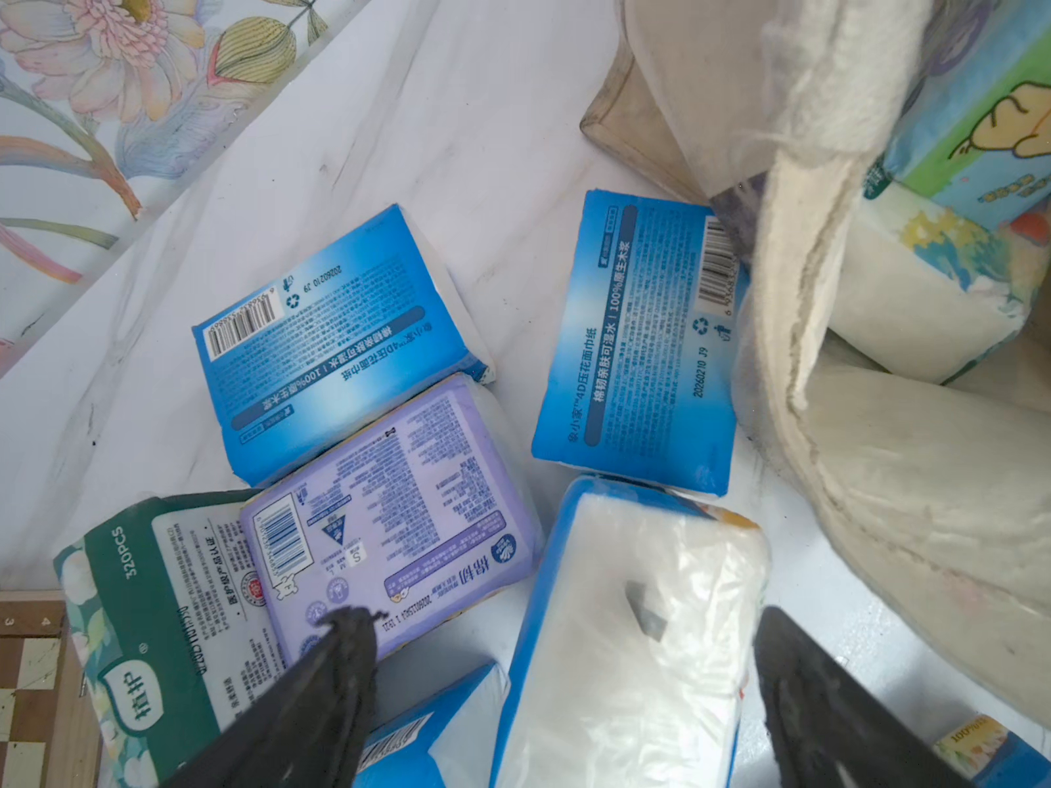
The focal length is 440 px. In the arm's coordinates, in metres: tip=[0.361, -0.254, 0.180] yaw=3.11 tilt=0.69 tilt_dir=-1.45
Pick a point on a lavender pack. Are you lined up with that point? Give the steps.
Lavender pack: at (393, 504)
Spot straight below the gripper: (602, 540)
Offset right in the picture ≈ -0.099 m
Offset up in the picture ≈ 0.021 m
Picture right, in the arm's axes = (cos(yaw), sin(yaw)) = (cos(3.11), sin(3.11)) = (-1.000, 0.032)
Picture up, in the arm's axes = (-sin(yaw), cos(yaw)) = (-0.032, -1.000)
Move = offset right × picture right + offset up × picture up = -0.099 × (-1.000, 0.032) + 0.021 × (-0.032, -1.000) = (0.098, -0.024) m
Goal = tip + move = (0.361, -0.254) + (0.098, -0.024) = (0.459, -0.278) m
Distance to move = √(0.098² + (-0.024)²) = 0.101 m
Lined up (within 0.02 m)? 0.101 ≥ 0.02, so no
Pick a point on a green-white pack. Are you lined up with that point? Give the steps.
Green-white pack: at (146, 614)
Spot straight below the gripper: (602, 540)
Offset right in the picture ≈ -0.187 m
Offset up in the picture ≈ -0.021 m
Picture right, in the arm's axes = (cos(yaw), sin(yaw)) = (cos(3.11), sin(3.11)) = (-1.000, 0.032)
Picture up, in the arm's axes = (-sin(yaw), cos(yaw)) = (-0.032, -1.000)
Move = offset right × picture right + offset up × picture up = -0.187 × (-1.000, 0.032) + (-0.021) × (-0.032, -1.000) = (0.188, 0.015) m
Goal = tip + move = (0.361, -0.254) + (0.188, 0.015) = (0.549, -0.239) m
Distance to move = √(0.188² + 0.015²) = 0.189 m
Lined up (within 0.02 m)? 0.189 ≥ 0.02, so no
